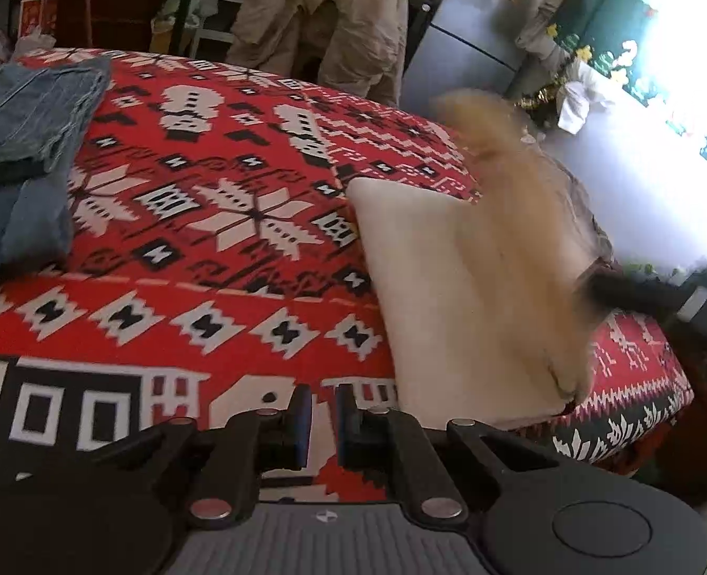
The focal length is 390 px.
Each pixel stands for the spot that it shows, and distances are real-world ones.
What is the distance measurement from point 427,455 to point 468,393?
0.148m

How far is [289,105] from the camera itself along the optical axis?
0.441 meters

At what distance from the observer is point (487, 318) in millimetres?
250

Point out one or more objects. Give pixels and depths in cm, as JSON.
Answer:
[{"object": "steel fridge", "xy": [475, 41], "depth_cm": 140.6}, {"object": "cream-white garment", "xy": [433, 284], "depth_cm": 25.7}, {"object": "red patterned tablecloth", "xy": [223, 305], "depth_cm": 20.9}, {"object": "beige jacket", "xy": [328, 20], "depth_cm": 95.1}]

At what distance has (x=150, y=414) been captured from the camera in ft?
0.493

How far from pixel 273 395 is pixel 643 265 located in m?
1.311

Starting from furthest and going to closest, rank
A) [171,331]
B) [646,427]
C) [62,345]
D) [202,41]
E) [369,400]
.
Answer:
[202,41] > [646,427] > [369,400] > [171,331] > [62,345]

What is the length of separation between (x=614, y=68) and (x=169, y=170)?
140.7cm

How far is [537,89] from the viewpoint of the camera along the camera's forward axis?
1417 mm

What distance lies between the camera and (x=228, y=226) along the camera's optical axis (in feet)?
0.831

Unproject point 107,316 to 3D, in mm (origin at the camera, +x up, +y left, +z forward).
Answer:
(-14, 125, 170)

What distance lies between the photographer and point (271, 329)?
0.213 meters

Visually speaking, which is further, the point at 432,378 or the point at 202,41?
the point at 202,41

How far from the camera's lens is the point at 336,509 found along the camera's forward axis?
0.059m

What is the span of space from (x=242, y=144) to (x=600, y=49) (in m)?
1.380

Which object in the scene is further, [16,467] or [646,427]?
[646,427]

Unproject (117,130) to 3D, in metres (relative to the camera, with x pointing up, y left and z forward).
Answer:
(0.140, 0.203, 0.277)

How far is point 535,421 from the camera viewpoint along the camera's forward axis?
0.232m
